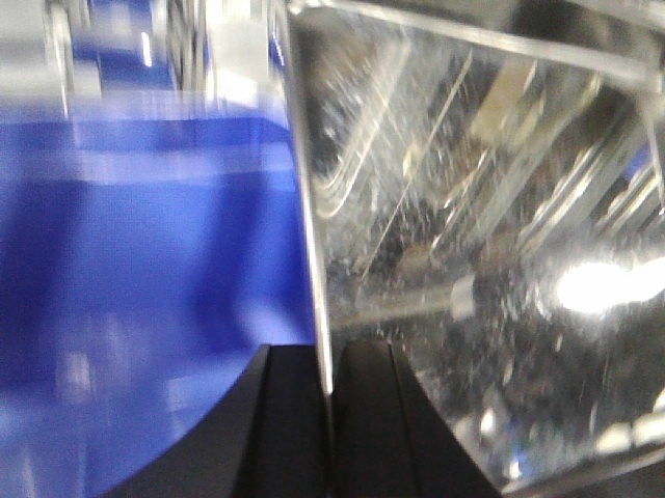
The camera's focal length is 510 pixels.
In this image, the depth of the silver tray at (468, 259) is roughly 0.24 m.
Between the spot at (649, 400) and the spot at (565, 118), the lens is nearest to the spot at (649, 400).
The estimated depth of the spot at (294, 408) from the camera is 0.08 m.
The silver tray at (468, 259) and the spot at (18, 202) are 0.39 m apart.
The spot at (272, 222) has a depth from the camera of 0.53 m.
